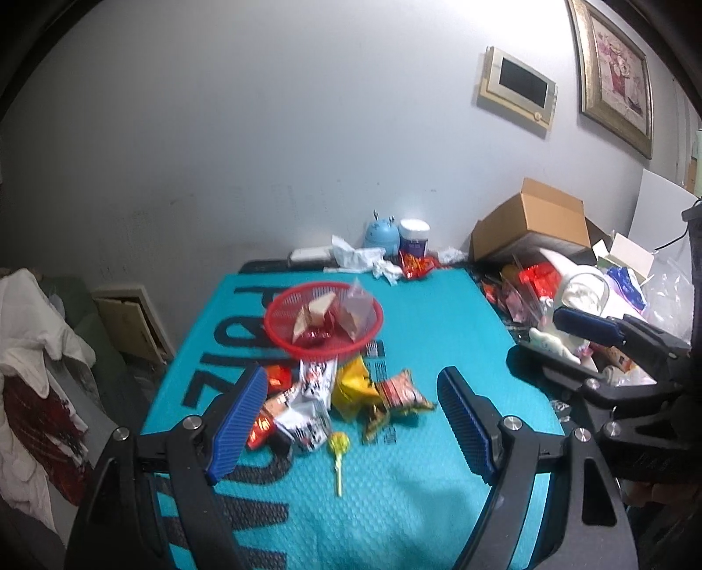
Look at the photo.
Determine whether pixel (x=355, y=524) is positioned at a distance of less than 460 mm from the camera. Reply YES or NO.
YES
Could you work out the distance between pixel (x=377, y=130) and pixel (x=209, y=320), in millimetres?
Approximately 539 mm.
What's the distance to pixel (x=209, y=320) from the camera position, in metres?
0.463 m from the camera.
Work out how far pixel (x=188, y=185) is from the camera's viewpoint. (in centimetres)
57.3 cm or so.
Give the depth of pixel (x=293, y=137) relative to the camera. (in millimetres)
529 mm from the camera.
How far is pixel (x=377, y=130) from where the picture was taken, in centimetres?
It's roughly 52.4 cm from the lens.
